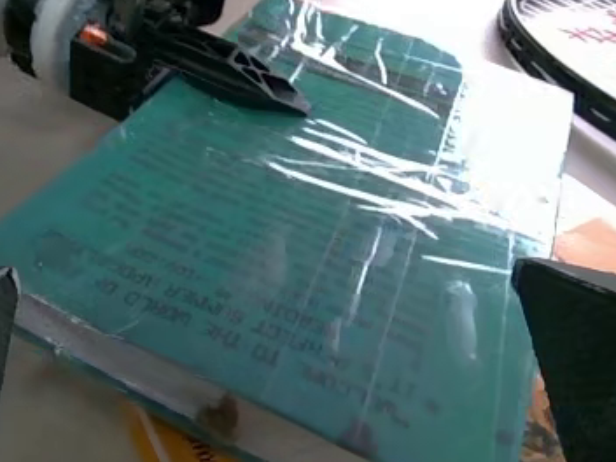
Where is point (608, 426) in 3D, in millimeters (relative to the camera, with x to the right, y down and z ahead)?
(34, 22, 86)

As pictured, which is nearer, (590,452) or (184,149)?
(590,452)

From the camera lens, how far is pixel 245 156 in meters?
0.245

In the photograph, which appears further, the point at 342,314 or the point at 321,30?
the point at 321,30

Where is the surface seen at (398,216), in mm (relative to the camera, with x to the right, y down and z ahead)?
(29, -5, 237)

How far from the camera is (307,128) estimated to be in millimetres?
267

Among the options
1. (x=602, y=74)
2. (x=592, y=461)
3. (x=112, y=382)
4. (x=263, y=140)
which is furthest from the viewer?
(x=602, y=74)

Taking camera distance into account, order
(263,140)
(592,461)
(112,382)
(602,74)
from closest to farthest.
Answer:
(592,461), (112,382), (263,140), (602,74)

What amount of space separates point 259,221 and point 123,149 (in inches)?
2.25

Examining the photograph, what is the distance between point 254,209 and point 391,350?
64mm

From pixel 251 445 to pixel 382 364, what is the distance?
4.0 cm

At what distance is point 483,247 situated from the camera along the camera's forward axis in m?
0.235

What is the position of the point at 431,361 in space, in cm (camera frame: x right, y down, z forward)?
(3.2, 3.5, 19.2)

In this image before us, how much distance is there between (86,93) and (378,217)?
138mm

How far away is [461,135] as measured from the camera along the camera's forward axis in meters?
0.288

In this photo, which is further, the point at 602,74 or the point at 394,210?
the point at 602,74

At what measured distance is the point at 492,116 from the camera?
12.05 inches

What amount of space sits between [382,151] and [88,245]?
121 mm

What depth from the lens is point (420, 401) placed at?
18.3cm

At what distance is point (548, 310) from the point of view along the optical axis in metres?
0.100

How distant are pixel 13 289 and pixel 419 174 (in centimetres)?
18.7

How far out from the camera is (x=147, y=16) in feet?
0.908

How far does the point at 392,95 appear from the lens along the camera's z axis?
0.985ft
